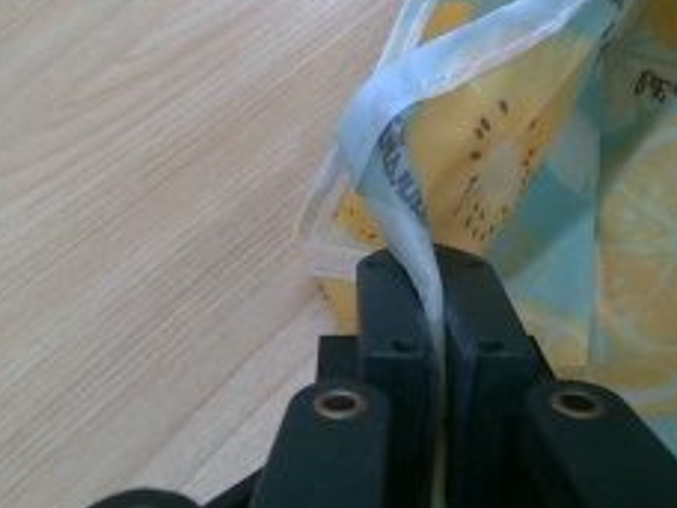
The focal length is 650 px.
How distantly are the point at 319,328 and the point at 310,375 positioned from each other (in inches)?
0.45

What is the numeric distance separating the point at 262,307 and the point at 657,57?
4.42 inches

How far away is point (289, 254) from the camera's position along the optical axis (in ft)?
0.536

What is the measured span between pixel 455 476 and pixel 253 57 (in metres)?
0.147

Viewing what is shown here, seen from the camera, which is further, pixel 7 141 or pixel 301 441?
pixel 7 141

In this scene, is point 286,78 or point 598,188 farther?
point 286,78

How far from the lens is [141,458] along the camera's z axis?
0.149 meters

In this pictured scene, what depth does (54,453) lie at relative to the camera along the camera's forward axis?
0.154 meters

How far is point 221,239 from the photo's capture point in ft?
0.554

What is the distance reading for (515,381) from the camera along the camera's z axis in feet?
0.249

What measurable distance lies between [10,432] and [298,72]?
0.121 m

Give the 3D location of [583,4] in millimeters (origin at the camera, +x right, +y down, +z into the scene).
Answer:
(40, -41, 106)

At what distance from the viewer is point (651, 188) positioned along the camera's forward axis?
147 millimetres

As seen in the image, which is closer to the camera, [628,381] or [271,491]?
[271,491]

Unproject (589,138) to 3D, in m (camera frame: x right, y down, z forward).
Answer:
(0.059, -0.027, 0.150)

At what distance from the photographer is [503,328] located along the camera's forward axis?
8.1 centimetres

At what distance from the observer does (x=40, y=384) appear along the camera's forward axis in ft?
0.530

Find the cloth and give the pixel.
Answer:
[494,72]
